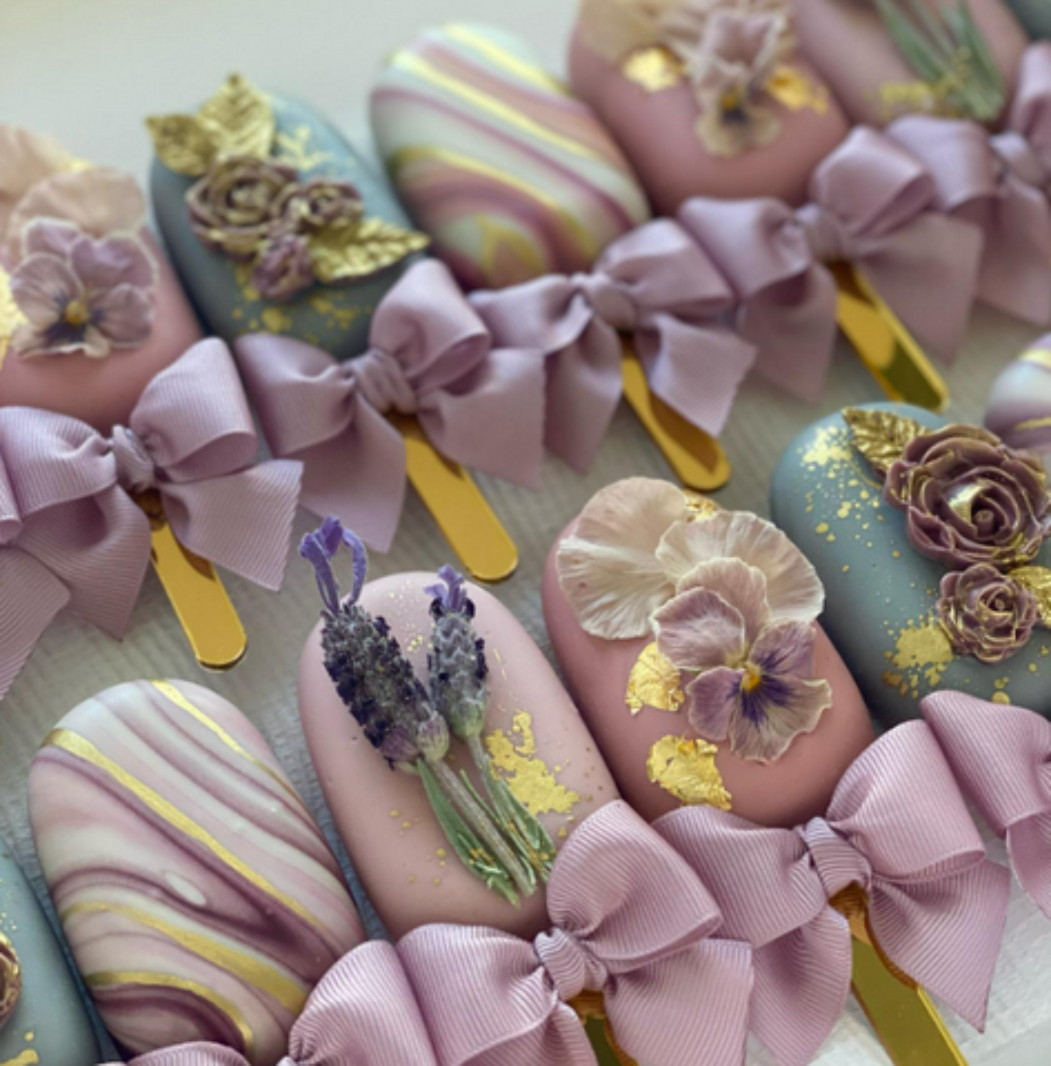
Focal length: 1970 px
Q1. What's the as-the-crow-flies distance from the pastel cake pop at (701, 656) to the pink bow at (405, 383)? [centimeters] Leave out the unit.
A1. 7.9

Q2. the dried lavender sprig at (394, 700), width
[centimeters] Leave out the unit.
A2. 1.1

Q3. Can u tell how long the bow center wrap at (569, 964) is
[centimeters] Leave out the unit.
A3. 1.2

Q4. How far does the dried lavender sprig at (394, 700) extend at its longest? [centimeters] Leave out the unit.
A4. 6.1

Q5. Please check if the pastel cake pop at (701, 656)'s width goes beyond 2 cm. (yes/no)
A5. yes

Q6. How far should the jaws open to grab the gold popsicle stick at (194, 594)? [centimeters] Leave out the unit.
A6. 0.9

